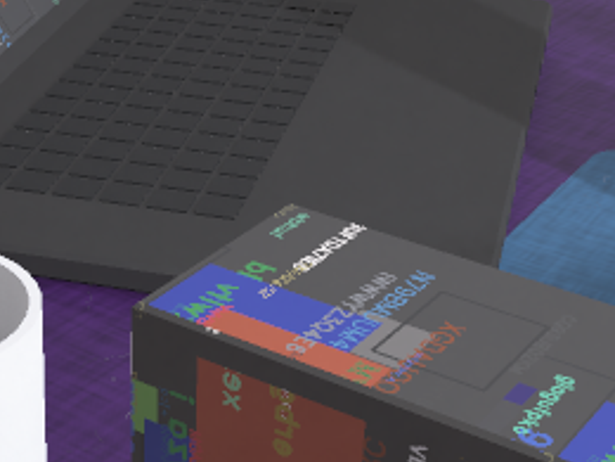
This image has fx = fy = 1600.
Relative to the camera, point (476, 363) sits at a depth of 22 cm.
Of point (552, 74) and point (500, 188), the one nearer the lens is point (500, 188).
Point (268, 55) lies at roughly 76 cm from the camera.
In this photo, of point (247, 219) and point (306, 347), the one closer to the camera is point (306, 347).
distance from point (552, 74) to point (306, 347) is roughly 59 cm
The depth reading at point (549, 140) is 72 cm.
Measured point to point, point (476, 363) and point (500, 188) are 43 cm apart.
